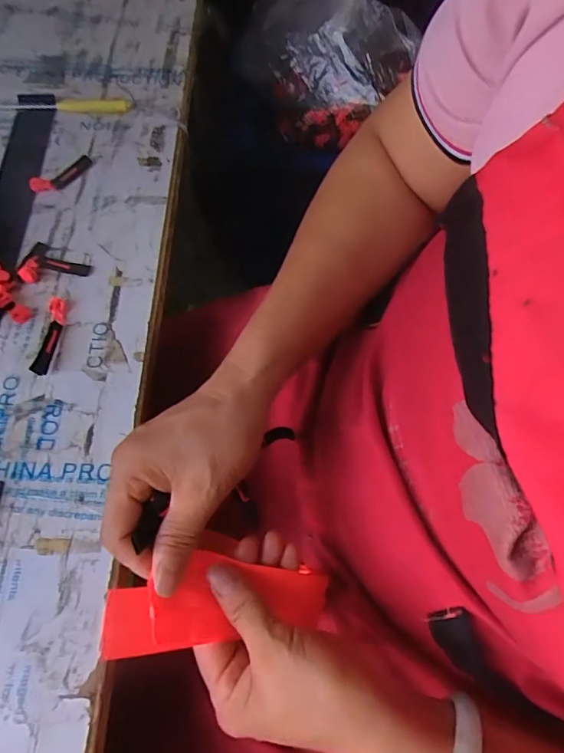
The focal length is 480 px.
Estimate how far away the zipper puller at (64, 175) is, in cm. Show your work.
Edges: (30, 190), (93, 163)
Real size ≈ 6.6 cm
Size in pixels = √((93 - 30)² + (190 - 163)²) = 69 px
Depth = focal length × real size / size in pixels = 480 × 6.6 / 69 = 45.9 cm
